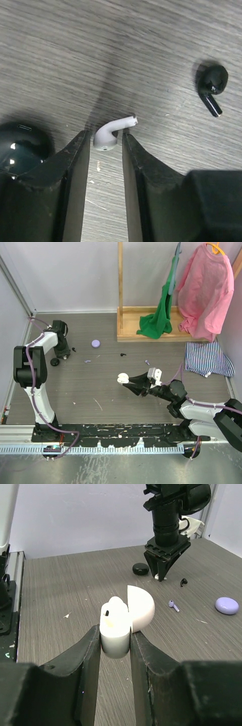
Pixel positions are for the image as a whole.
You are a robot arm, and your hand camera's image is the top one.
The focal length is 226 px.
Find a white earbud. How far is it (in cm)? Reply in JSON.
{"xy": [108, 134], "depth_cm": 14.6}
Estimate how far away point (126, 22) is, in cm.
11.5
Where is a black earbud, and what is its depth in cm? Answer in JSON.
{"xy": [211, 86], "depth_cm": 12.0}
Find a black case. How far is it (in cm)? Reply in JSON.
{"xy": [15, 147], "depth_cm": 13.5}
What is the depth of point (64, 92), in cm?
13.7
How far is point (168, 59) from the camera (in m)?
0.124
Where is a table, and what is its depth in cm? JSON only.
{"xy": [39, 23], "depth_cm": 11.8}
